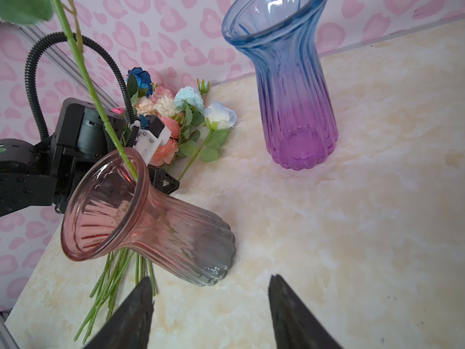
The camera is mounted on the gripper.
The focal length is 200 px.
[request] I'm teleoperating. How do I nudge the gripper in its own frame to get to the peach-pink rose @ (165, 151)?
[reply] 9.2 centimeters to the left, 6.5 centimeters down, 34.8 centimeters forward
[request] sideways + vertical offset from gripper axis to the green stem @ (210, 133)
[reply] 0.7 centimeters to the right, 3.3 centimeters down
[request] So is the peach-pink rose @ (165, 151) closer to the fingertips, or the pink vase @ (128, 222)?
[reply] the pink vase
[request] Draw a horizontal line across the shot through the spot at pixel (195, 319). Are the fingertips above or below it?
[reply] above
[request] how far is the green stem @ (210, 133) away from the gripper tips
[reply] 37.2 centimeters
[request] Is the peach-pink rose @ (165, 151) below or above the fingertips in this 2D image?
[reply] above
